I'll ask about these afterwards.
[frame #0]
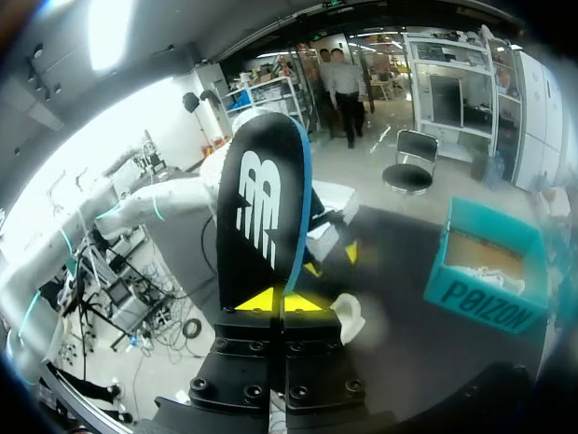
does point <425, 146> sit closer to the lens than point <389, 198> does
Yes
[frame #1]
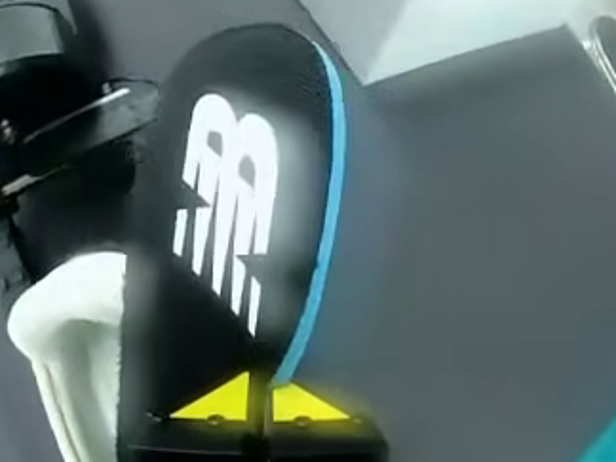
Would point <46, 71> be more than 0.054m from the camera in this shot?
Yes
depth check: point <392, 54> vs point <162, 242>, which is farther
Point <392, 54>, by depth.
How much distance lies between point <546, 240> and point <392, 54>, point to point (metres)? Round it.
approx 0.2m
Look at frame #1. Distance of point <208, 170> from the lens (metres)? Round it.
About 0.1m from the camera.
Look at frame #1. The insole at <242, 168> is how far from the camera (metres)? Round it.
It's 0.1m away.
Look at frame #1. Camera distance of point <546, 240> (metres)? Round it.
Point <546, 240> sits about 0.3m away.
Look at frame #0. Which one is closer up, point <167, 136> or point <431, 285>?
Point <431, 285> is nearer the lens.
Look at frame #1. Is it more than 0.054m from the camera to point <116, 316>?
Yes
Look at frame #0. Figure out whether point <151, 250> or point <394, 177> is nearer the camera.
Point <394, 177> sits closer.
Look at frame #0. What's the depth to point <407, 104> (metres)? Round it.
3.8m or so.
